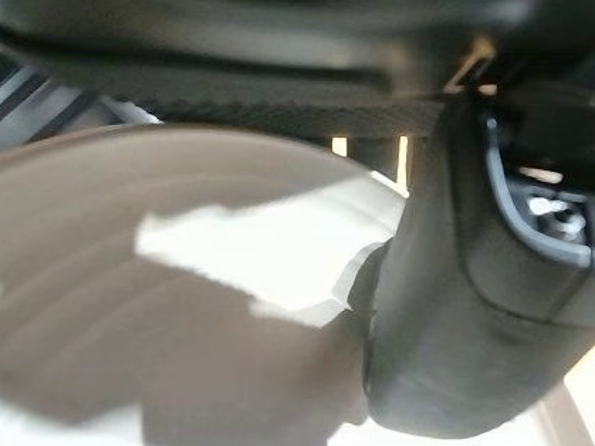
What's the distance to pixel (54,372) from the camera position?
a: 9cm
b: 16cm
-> a
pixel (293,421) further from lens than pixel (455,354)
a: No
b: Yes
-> b
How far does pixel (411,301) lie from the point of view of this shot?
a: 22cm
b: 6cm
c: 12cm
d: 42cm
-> b
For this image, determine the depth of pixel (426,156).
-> 6cm
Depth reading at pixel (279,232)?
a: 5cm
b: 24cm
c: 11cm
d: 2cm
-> c
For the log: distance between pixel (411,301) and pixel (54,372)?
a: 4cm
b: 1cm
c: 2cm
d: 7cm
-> d
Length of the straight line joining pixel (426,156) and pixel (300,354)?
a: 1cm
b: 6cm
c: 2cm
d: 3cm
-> b
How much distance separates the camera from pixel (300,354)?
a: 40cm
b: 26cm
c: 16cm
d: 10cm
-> d
